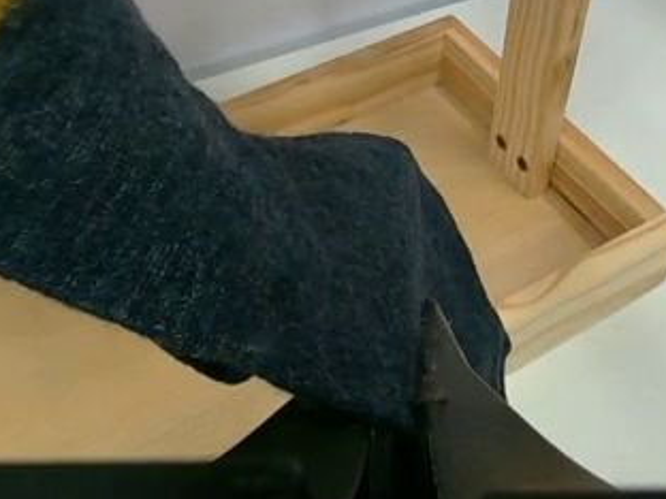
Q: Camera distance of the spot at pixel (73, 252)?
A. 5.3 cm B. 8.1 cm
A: B
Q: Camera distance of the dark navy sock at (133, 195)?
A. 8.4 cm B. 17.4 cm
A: A
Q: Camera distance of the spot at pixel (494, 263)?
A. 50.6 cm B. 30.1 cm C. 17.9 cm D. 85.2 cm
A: A
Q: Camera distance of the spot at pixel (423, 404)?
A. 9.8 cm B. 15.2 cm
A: A
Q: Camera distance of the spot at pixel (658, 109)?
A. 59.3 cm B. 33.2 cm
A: A
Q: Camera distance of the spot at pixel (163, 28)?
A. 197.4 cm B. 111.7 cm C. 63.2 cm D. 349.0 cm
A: C
